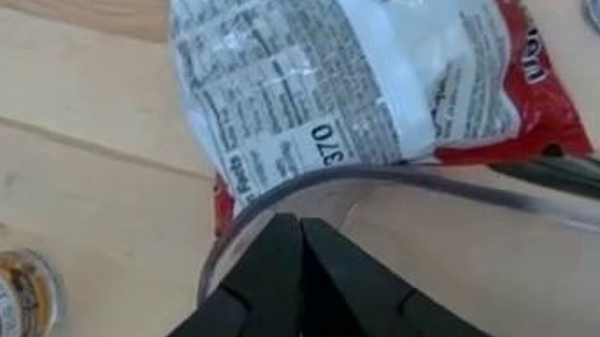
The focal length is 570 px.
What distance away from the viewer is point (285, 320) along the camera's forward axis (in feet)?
0.218

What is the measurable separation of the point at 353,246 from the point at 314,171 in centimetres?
6.3

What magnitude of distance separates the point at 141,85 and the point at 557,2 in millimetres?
145

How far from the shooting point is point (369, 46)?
141 millimetres

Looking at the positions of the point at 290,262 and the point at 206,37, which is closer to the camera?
the point at 290,262

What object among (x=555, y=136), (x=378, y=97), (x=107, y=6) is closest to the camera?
(x=378, y=97)

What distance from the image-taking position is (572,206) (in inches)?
7.40

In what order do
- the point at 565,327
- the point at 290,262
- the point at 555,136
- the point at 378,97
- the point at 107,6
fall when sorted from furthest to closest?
the point at 107,6, the point at 565,327, the point at 555,136, the point at 378,97, the point at 290,262

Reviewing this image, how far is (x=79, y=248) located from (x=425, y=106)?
0.152 m

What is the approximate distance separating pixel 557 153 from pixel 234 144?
94 millimetres

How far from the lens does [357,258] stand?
8.5 centimetres

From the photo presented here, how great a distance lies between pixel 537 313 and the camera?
0.633 feet

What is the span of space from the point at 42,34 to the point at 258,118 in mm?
123

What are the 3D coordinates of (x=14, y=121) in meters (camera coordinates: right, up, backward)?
(-0.118, 0.019, -0.226)

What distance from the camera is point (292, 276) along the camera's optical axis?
0.079m

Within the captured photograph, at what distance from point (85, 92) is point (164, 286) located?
8.2 cm

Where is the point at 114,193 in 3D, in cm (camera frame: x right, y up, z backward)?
(-7.3, -1.0, -22.0)

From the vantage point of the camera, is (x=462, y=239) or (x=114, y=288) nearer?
(x=462, y=239)

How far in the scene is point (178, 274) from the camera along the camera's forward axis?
21.8cm

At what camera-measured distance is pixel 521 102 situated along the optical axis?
6.51 inches

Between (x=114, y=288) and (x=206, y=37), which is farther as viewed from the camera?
(x=114, y=288)

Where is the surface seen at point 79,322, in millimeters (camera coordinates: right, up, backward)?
(-90, -63, -228)

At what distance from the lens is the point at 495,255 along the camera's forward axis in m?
0.194
